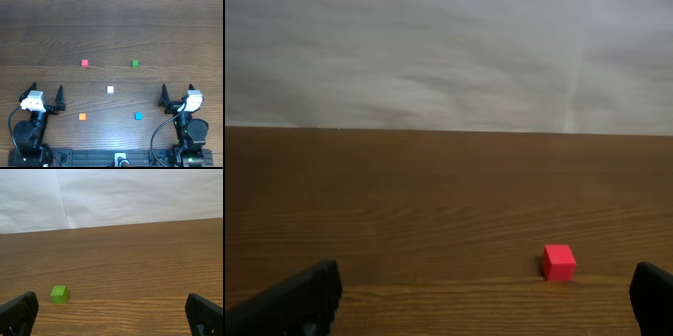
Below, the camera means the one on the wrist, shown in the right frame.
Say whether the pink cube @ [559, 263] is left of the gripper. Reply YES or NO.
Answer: NO
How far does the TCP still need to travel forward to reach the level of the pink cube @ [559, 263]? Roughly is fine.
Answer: ~16 cm
